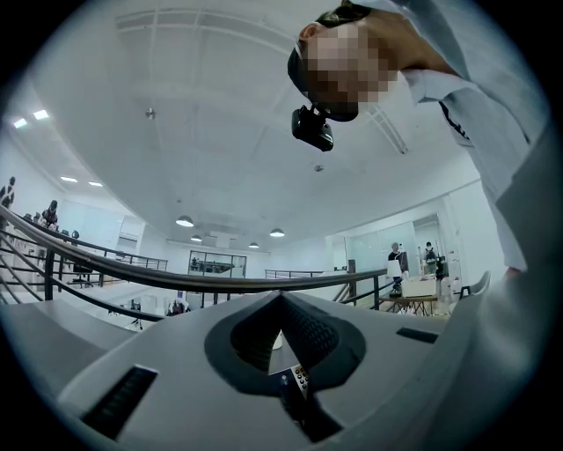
camera range to the point at column 305, row 238 (centimetres) ... 482
camera range to the point at column 236, row 164 (centimetres) ... 305
camera range to the point at column 215, row 251 (centimetres) ... 642
